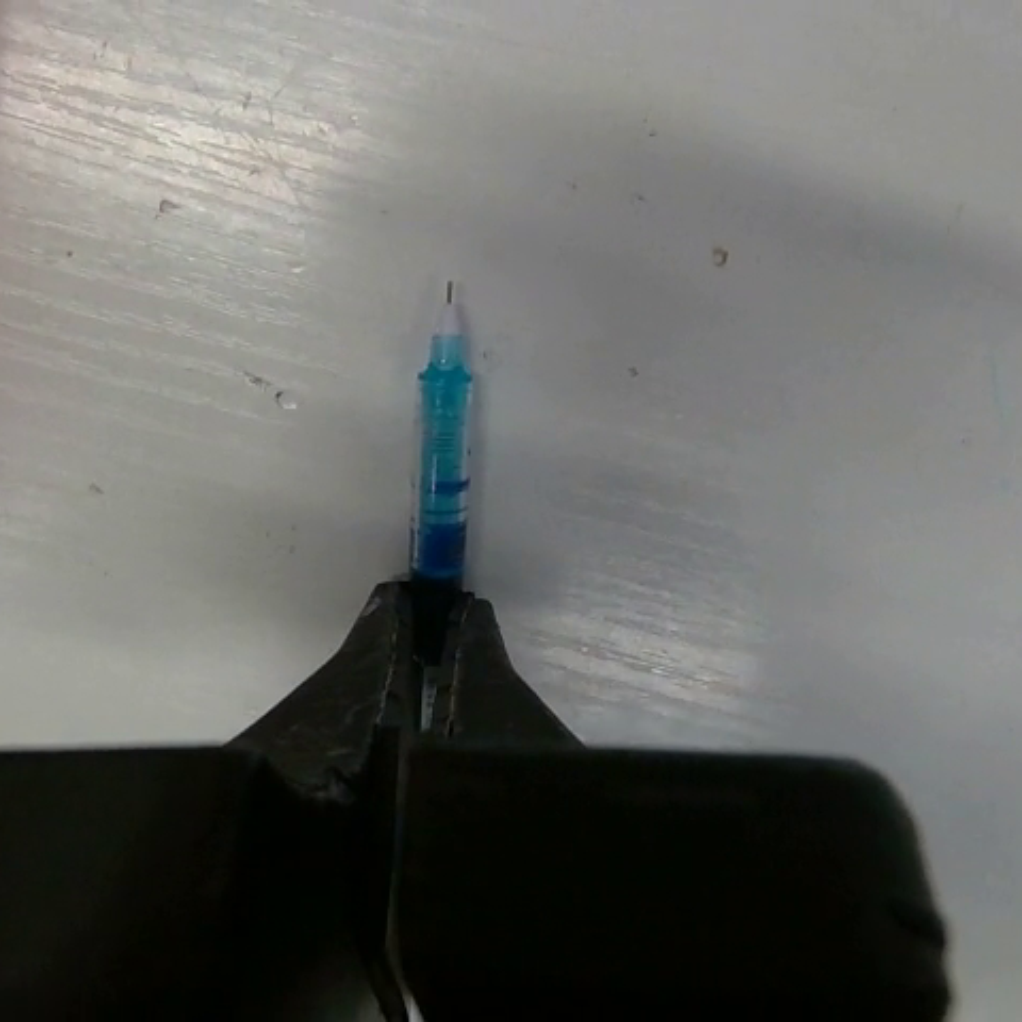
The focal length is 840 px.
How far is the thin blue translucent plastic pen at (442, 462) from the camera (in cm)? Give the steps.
Actual size ≈ 4.9 cm
Edges: (438, 580), (449, 284)
Size in pixels = sqrt((449 - 438)^2 + (580 - 284)^2) = 296 px
Depth = focal length * actual size / size in pixels = 840 * 4.9 / 296 = 13.9 cm
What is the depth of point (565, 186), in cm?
12.9
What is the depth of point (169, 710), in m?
0.154
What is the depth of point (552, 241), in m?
0.132
